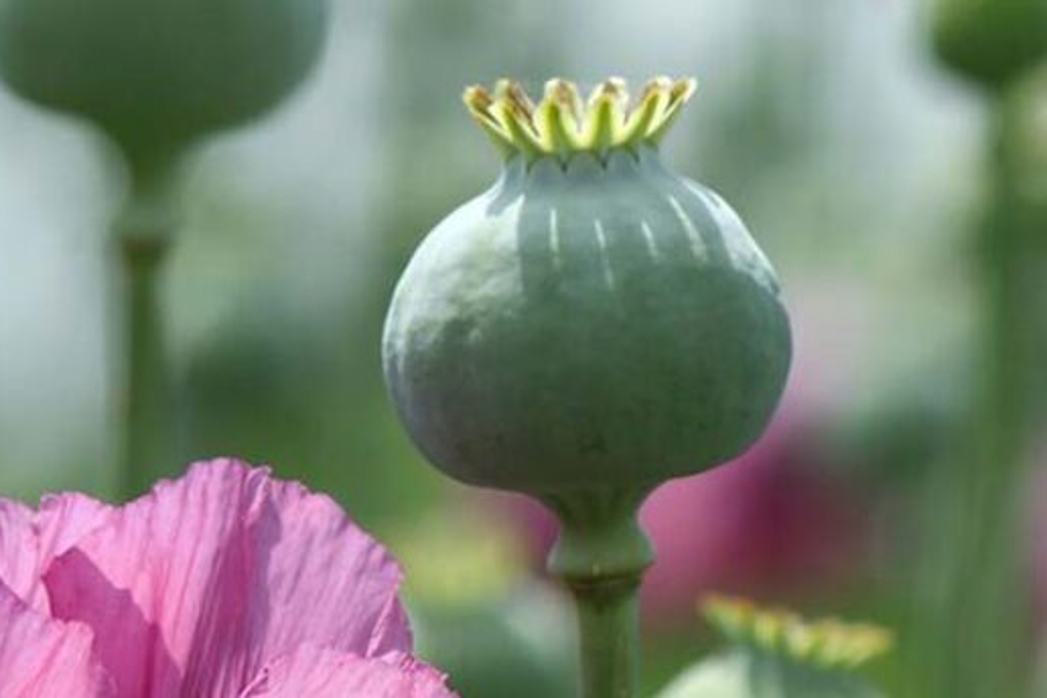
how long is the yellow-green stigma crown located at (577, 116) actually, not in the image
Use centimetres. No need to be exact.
2
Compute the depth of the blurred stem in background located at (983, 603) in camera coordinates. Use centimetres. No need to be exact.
100
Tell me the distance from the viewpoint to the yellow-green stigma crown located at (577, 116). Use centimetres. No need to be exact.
63
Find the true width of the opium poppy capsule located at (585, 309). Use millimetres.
41
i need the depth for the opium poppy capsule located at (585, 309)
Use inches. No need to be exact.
24
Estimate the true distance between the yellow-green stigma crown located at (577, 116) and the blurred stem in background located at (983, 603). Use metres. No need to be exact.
0.38
